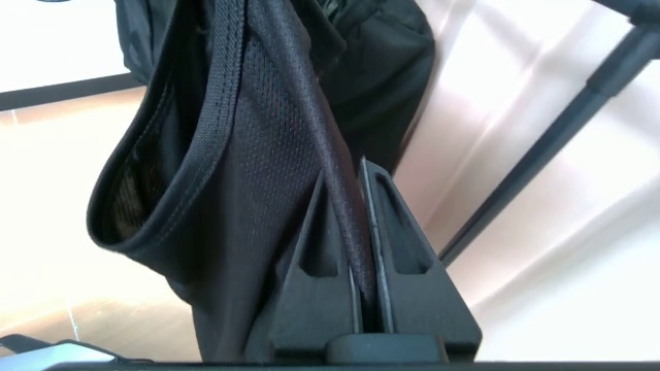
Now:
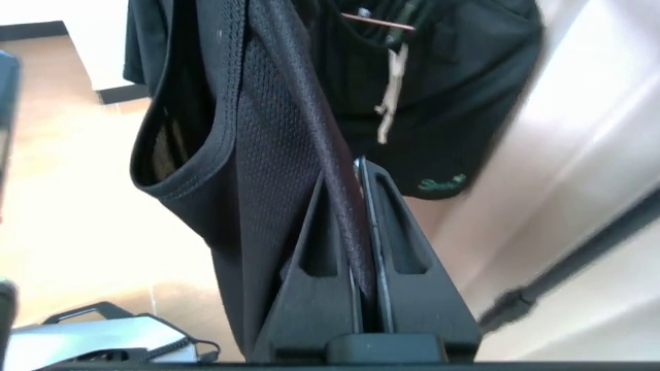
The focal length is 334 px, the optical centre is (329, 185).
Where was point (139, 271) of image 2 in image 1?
[56, 295]
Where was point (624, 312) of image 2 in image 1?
[515, 278]
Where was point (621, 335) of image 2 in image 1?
[514, 297]
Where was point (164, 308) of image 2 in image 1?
[88, 331]
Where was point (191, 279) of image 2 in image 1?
[121, 296]
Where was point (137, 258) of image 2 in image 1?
[53, 281]
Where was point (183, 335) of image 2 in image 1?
[112, 357]
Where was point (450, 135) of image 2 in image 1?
[366, 135]
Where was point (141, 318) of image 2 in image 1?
[61, 346]
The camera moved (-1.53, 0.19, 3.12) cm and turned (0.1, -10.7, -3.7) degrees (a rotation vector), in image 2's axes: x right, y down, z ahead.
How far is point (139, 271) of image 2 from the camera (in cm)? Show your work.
Same point in image 1: (56, 295)
Lens distortion: small
Corrected for the turn = (56, 295) rotated by (-0.1, 10.7, 3.7) degrees = (142, 269)
Parallax in x = 142 − 139 = 3 px, too small to triangulate
Estimated depth ≈ 106.4 cm
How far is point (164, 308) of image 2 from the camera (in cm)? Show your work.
Same point in image 1: (88, 331)
Lens distortion: small
Corrected for the turn = (88, 331) rotated by (-0.1, 10.7, 3.7) degrees = (165, 304)
Parallax in y = 304 − 308 = -4 px, too small to triangulate
Estimated depth ≈ 100.4 cm
